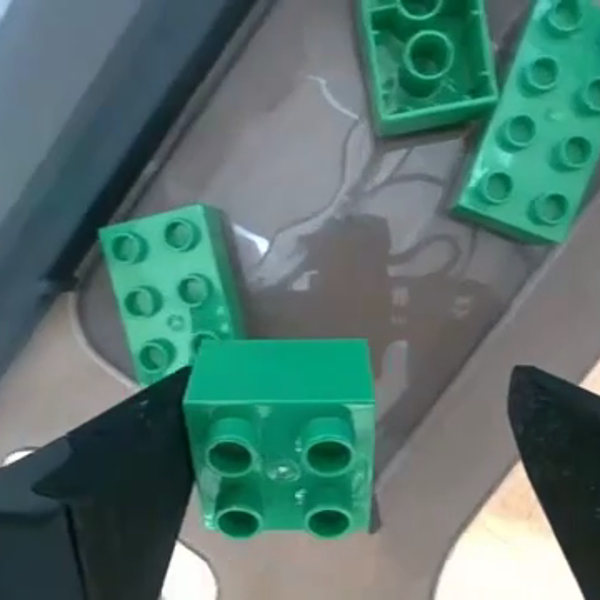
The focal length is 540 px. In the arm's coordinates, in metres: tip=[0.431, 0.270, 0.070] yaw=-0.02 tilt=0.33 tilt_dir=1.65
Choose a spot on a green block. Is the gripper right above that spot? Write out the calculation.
Green block: pixel (280, 459)
Going straight down, the gripper lands at: (362, 399)
Gap right in the picture ≈ -0.015 m
Gap up in the picture ≈ -0.007 m
Picture right, in the arm's axes = (cos(yaw), sin(yaw)) = (cos(-0.02), sin(-0.02)) = (1.000, -0.020)
Picture up, in the arm's axes = (-sin(yaw), cos(yaw)) = (0.020, 1.000)
Move = gap right × picture right + gap up × picture up = -0.015 × (1.000, -0.020) + (-0.007) × (0.020, 1.000) = (-0.015, -0.007) m
New position = tip + move = (0.431, 0.270) + (-0.015, -0.007) = (0.416, 0.263) m
Length of the move = √((-0.015)² + (-0.007)²) = 0.017 m
Lined up (within 0.02 m)? 0.017 < 0.02, so yes
